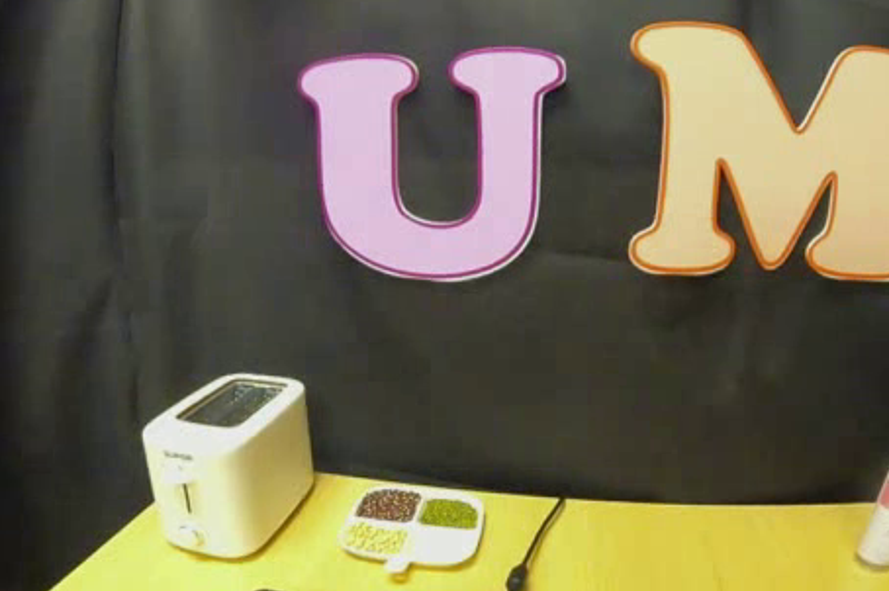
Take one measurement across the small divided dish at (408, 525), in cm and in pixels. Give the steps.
Actual size ≈ 14.9 cm
Edge pixels: (339, 530), (480, 530)
Apparent size = 480 - 339 = 141 px
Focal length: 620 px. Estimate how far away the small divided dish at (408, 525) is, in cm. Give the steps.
Depth = focal length × actual size / apparent size = 620 × 14.9 / 141 = 65.5 cm
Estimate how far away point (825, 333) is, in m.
0.588
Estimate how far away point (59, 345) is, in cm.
69.3
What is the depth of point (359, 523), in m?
0.638
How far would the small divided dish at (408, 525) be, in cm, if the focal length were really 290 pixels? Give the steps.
Depth = focal length × actual size / apparent size = 290 × 14.9 / 141 = 30.6 cm
